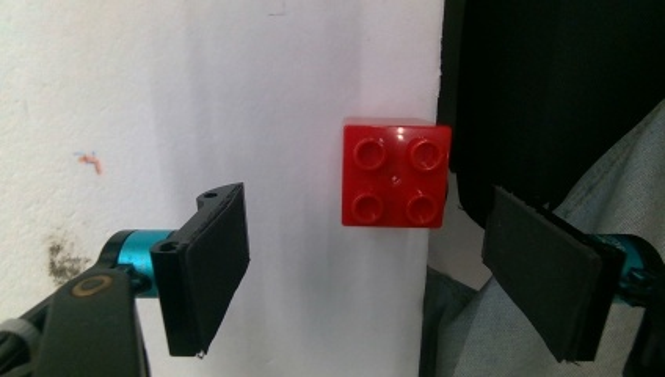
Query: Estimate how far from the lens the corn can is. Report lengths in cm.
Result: I can't tell, because I don't see any corn can.
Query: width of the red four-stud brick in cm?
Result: 3.1 cm
